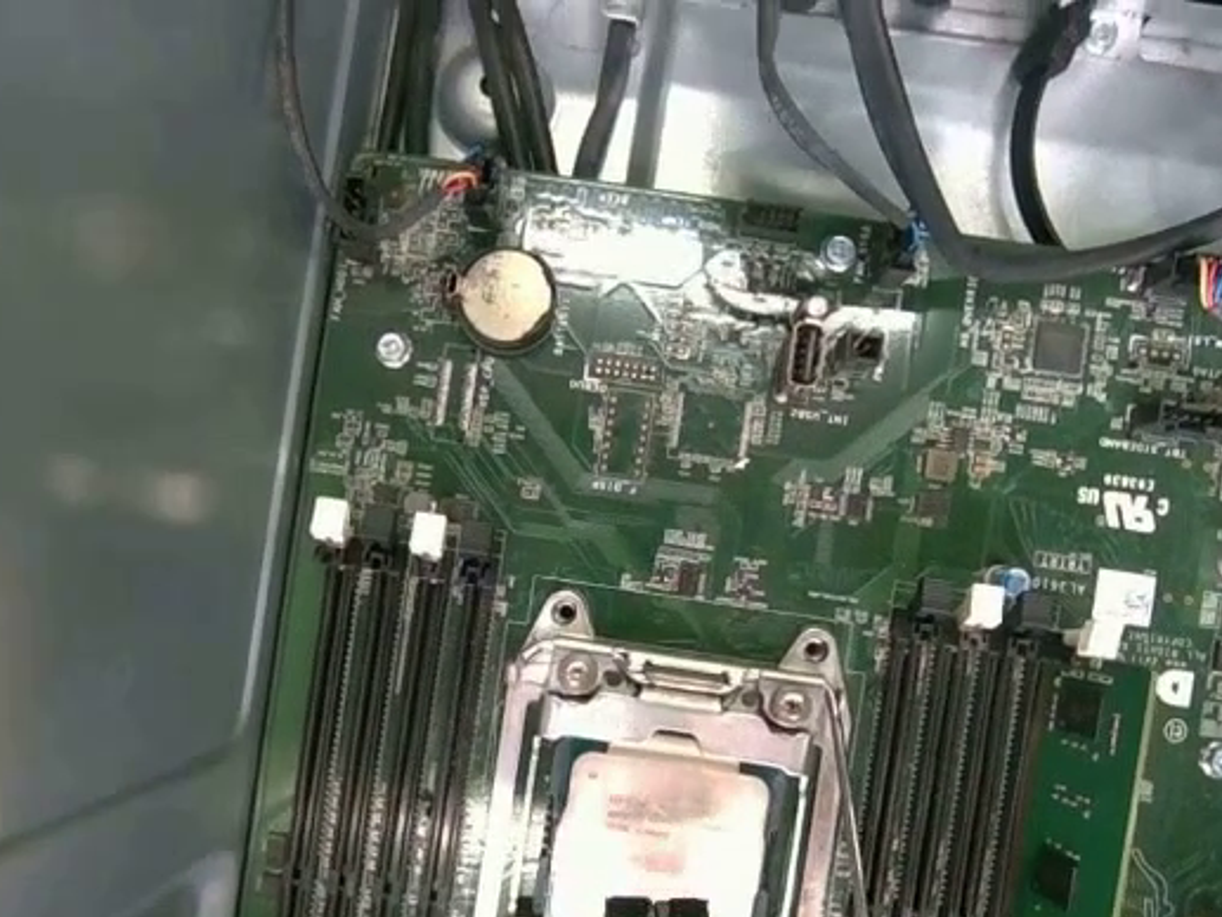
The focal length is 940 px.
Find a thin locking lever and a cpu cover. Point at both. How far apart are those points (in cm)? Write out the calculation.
Thin locking lever: pixel (856, 828), depth ≈ 20.4 cm
Cpu cover: pixel (667, 691), depth ≈ 20.1 cm
Difference in the image plane ≈ 5.1 cm
Depth difference = 20.4 - 20.1 = 0.3 cm
Total distance = sqrt(difference in the image plane^2 + depth difference^2) = sqrt(5.1^2 + 0.3^2) = 5.1 cm
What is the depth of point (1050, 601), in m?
0.190
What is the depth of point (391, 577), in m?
0.203
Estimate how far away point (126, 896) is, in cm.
16.2
